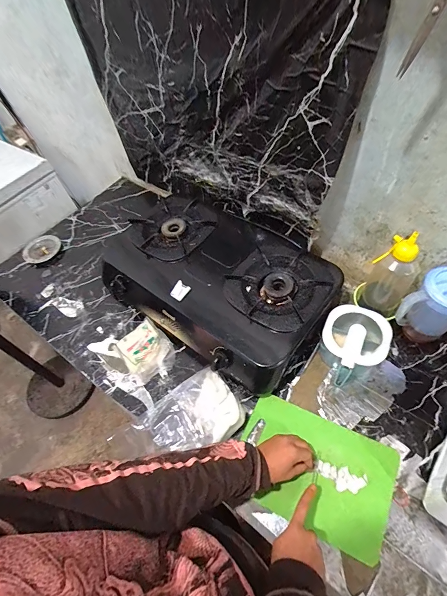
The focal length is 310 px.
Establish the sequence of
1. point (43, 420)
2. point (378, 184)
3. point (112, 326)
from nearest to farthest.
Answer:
point (378, 184) → point (112, 326) → point (43, 420)

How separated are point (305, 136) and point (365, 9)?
8.26 inches

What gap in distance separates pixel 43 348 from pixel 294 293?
180.8 cm

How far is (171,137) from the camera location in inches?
36.58

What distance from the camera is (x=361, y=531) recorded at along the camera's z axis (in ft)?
1.753

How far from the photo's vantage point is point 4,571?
0.753 ft

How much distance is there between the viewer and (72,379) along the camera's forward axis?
1.724 metres

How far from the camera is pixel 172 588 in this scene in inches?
13.61

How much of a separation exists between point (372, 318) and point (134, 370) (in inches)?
22.44

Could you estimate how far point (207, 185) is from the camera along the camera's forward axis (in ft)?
3.179

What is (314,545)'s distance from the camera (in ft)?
1.516

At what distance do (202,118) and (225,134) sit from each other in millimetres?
71

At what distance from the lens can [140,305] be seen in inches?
33.74

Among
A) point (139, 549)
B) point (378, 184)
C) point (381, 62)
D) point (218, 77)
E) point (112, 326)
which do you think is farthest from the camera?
point (112, 326)

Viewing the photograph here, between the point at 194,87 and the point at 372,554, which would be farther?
the point at 194,87

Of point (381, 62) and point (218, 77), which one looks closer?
point (381, 62)

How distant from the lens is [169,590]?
34.2 centimetres

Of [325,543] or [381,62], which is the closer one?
[381,62]

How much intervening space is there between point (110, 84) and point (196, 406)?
0.950 metres

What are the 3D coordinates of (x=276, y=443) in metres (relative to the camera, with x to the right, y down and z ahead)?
(0.098, 0.269, 0.563)

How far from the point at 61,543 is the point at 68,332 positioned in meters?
0.687

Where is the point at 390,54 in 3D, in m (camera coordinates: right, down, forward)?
(0.245, -0.355, 0.460)

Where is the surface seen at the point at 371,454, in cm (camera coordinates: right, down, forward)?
(29.8, 31.5, 60.2)
